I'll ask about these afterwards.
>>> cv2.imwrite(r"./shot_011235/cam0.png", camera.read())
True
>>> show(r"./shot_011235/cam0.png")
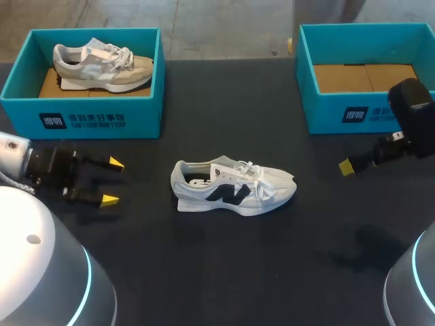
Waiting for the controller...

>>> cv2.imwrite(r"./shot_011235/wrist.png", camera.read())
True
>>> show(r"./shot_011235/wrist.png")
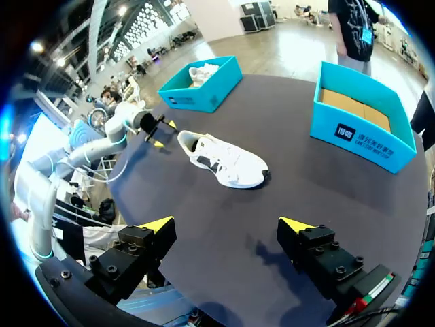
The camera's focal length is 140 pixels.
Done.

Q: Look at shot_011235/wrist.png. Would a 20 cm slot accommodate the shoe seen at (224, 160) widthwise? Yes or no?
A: yes
